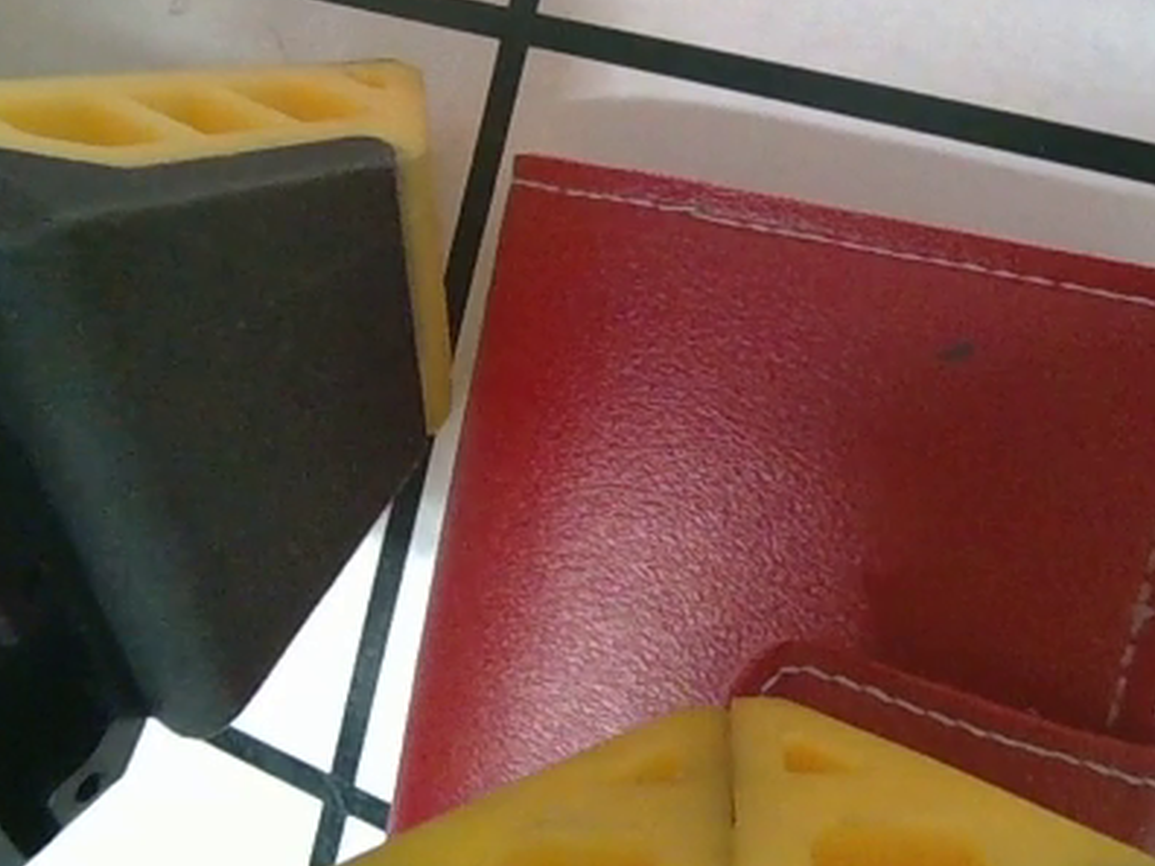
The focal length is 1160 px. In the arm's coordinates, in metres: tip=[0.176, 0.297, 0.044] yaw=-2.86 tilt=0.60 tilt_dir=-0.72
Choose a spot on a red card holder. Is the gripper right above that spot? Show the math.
Red card holder: at (870, 470)
Spot straight below the gripper: (839, 664)
Offset right in the image ≈ 0.010 m
Offset up in the image ≈ 0.023 m
Image right, in the arm's axes = (cos(yaw), sin(yaw)) = (cos(-2.86), sin(-2.86)) = (-0.961, -0.278)
Image up, in the arm's axes = (-sin(yaw), cos(yaw)) = (0.278, -0.961)
Move = offset right · image right + offset up · image up = 0.010 · (-0.961, -0.278) + 0.023 · (0.278, -0.961) = (-0.003, -0.025) m
Target = tip + move = (0.176, 0.297) + (-0.003, -0.025) = (0.173, 0.272) m
Length of the move = √((-0.003)² + (-0.025)²) = 0.025 m
Lined up (within 0.02 m)? 0.025 ≥ 0.02, so no
